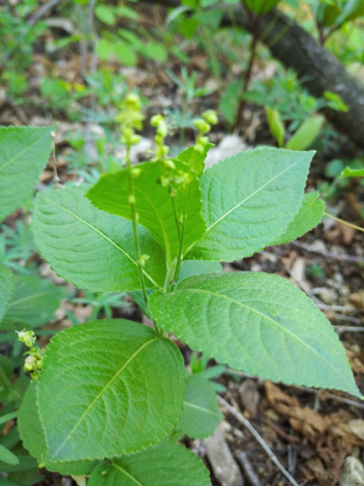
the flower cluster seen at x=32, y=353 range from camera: 211 mm
